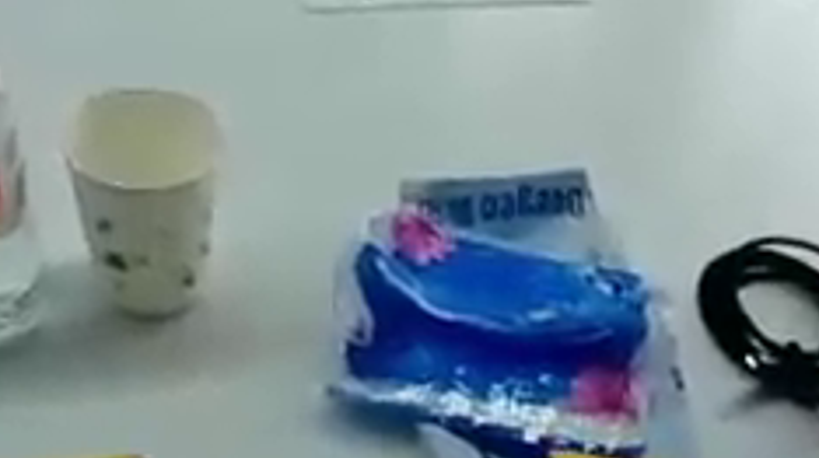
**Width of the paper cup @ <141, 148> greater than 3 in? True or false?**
false

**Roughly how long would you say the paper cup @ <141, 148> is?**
roughly 3.8 in

